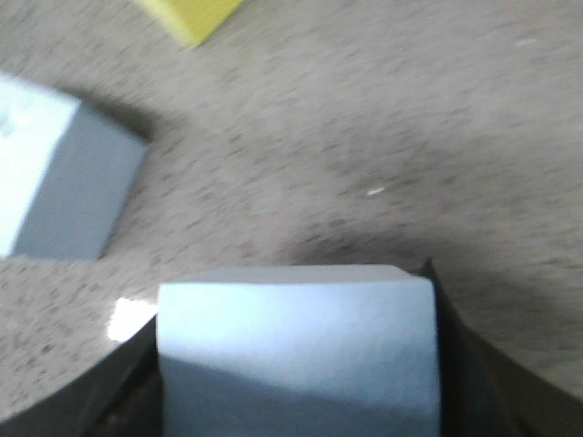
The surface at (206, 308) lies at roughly 3.7 inches from the camera.
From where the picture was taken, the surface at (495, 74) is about 8.0 inches away.
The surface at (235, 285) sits 3.8 inches from the camera.
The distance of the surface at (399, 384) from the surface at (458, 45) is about 6.6 inches.
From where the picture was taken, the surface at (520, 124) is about 7.8 inches away.
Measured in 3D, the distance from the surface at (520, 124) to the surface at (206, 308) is 6.6 inches.
